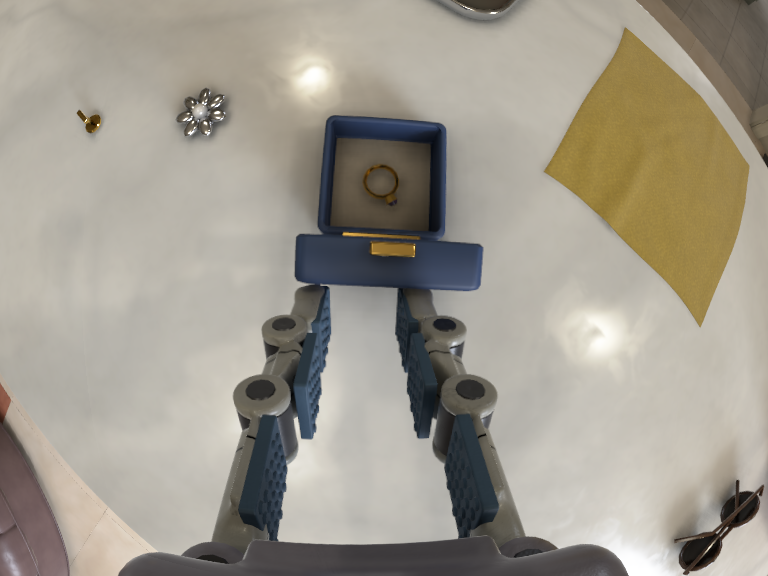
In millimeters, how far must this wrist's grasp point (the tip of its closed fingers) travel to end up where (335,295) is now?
94

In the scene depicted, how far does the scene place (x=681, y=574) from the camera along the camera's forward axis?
9.91 inches

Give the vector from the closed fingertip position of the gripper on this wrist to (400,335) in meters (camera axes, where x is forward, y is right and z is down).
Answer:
(0.008, 0.014, 0.001)

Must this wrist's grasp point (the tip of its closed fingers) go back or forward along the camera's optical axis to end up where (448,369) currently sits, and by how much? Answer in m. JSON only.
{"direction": "back", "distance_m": 0.033}

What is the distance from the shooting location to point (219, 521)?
0.208 ft

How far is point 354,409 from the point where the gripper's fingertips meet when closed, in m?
0.109

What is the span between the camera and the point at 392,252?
0.131 m

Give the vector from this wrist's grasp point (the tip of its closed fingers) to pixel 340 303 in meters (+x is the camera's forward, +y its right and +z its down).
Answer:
(0.091, -0.019, -0.008)

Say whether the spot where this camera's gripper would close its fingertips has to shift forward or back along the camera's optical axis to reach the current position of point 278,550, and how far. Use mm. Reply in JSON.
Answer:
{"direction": "back", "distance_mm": 93}

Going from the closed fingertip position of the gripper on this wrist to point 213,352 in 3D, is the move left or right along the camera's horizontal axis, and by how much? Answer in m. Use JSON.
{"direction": "left", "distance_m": 0.100}

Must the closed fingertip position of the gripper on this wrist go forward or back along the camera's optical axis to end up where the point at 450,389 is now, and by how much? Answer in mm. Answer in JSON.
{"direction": "back", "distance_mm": 44}

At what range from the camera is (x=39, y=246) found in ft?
0.701

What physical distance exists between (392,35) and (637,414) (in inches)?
13.37

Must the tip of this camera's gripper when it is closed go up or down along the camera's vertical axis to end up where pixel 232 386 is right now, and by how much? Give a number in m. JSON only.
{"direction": "down", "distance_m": 0.045}

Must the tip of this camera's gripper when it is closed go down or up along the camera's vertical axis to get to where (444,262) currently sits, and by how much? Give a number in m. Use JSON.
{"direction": "up", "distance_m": 0.026}

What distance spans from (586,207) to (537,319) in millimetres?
89

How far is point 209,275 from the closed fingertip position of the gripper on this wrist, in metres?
0.136

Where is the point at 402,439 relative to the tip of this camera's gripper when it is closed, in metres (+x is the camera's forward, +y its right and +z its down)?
(0.093, 0.019, 0.079)

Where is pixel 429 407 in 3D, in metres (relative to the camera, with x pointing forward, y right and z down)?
(0.102, 0.013, 0.033)

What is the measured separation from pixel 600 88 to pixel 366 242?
0.255m
